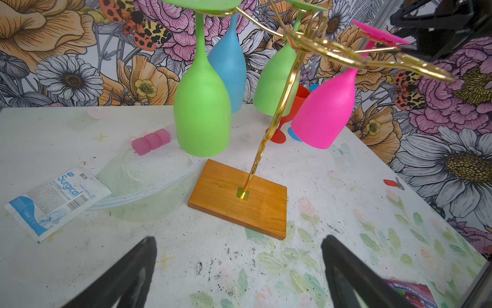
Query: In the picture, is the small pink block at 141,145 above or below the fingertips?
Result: above
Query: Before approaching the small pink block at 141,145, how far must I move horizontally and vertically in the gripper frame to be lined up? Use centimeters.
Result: left by 24.5 centimetres and down by 9.8 centimetres
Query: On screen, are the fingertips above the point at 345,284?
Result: yes
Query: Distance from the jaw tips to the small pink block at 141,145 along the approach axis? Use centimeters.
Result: 32.1 centimetres
